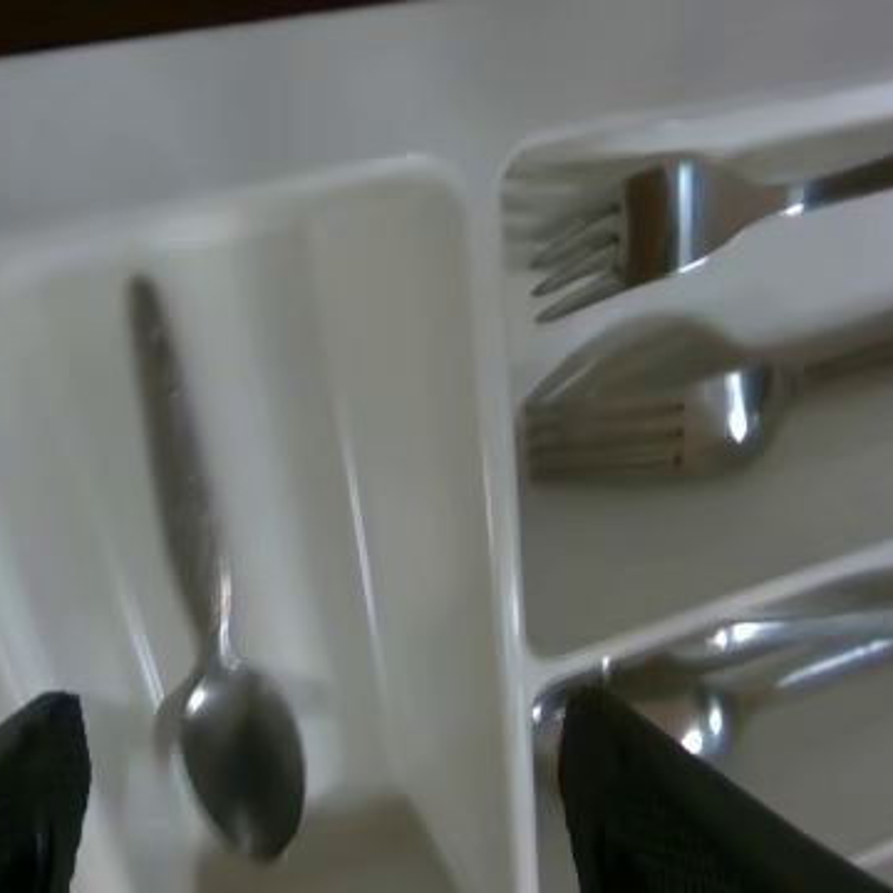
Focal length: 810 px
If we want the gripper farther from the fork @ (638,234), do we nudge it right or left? left
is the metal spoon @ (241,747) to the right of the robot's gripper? no
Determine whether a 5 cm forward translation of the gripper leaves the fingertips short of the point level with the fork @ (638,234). yes
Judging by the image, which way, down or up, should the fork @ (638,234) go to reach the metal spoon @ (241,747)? down
